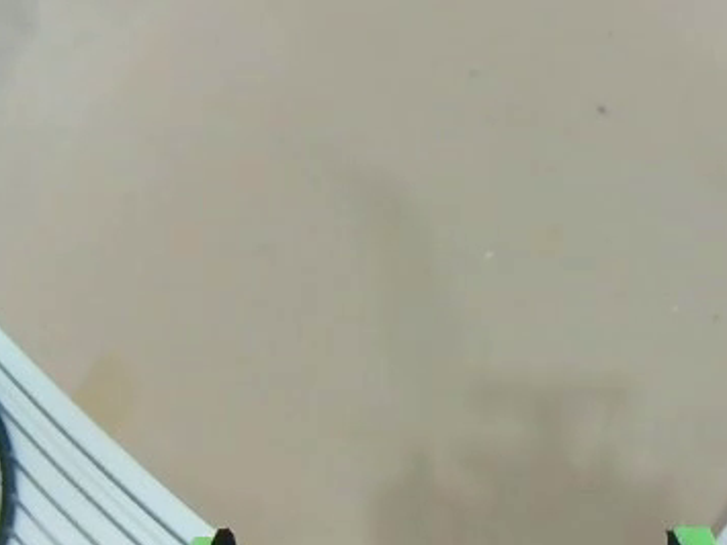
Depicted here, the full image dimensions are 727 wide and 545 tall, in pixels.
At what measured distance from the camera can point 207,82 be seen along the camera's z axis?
492 millimetres

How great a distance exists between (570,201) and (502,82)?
8.7 centimetres

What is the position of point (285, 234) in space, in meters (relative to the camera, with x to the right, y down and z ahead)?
(-0.048, -0.023, 0.457)

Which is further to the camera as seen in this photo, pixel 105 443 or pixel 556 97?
pixel 105 443

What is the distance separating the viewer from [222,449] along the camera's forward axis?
44.1cm

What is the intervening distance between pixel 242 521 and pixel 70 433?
0.887 ft

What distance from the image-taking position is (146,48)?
20.12 inches

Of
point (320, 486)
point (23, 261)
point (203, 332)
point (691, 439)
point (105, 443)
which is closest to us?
point (691, 439)

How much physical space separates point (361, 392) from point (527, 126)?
186 mm

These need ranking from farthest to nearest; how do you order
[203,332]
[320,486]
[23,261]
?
1. [23,261]
2. [203,332]
3. [320,486]

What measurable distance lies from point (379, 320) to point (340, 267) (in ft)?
0.132

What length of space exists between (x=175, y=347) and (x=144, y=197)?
10.4cm

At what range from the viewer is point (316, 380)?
435mm

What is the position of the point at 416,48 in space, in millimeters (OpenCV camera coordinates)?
(31, -143, 462)

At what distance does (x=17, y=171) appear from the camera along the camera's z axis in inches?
20.42

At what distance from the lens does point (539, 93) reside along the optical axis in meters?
0.438

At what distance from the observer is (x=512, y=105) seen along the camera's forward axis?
440 mm

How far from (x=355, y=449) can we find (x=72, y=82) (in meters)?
0.340

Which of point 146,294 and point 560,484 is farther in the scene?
point 146,294

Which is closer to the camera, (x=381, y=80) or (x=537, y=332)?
(x=537, y=332)

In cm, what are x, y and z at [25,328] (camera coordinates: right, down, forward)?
(-24.0, 3.5, 49.1)

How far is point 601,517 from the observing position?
15.06 inches

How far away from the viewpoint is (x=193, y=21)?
1.659 feet
